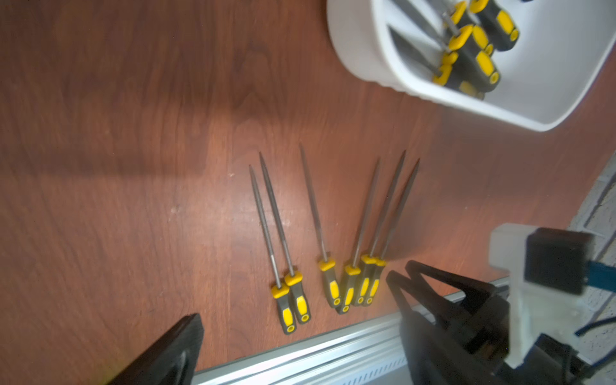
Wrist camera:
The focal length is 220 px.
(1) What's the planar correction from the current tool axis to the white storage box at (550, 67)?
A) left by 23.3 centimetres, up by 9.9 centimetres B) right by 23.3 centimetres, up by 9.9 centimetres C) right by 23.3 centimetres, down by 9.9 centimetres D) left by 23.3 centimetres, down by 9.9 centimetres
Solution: B
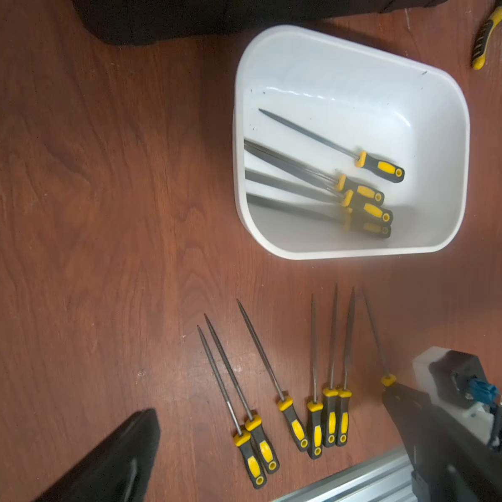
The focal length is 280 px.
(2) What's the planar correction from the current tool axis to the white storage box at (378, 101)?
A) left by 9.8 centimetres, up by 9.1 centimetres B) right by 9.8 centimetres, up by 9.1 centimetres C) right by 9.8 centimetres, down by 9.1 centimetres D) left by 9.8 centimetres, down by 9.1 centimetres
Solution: B
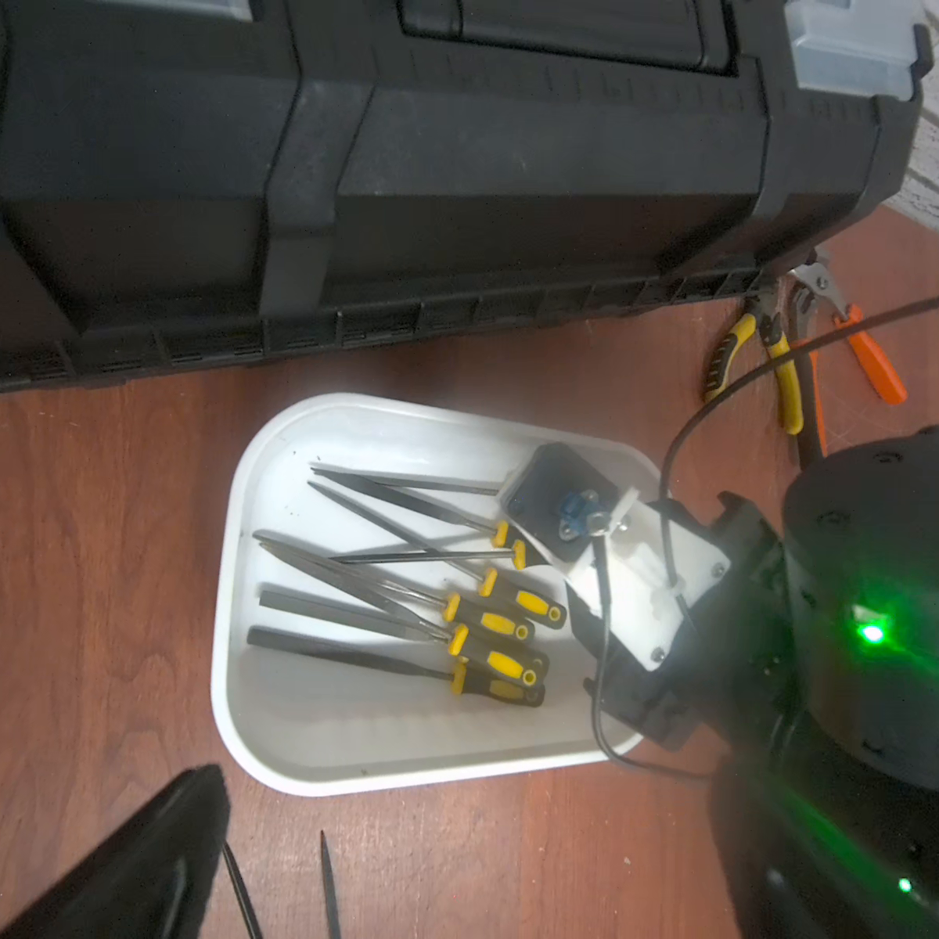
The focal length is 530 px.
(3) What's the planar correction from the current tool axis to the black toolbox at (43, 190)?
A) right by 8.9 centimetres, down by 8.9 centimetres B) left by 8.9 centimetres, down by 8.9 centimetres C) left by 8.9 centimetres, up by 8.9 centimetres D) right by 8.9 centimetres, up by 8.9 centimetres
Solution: C
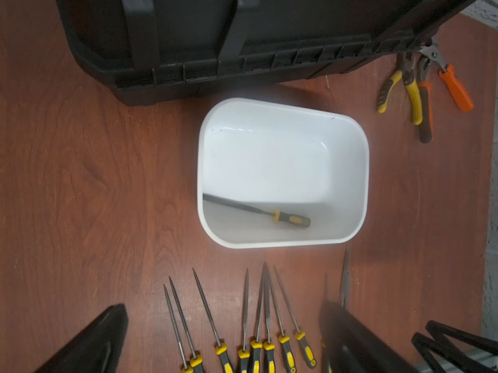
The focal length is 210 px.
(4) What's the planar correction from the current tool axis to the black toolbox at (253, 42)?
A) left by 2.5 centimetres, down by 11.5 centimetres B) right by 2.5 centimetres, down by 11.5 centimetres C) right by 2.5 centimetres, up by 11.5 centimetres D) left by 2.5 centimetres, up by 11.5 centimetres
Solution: C
